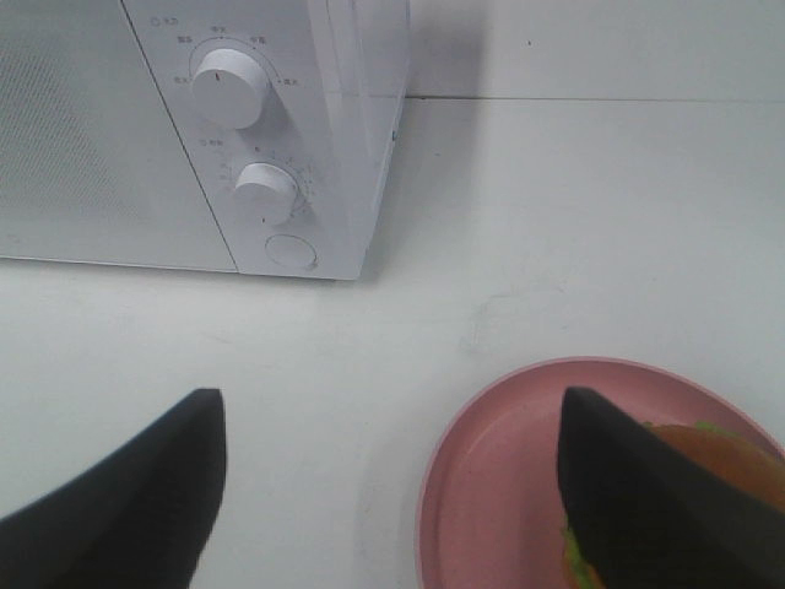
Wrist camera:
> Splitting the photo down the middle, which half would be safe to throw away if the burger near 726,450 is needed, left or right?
Left.
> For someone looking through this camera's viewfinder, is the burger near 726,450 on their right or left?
Right.
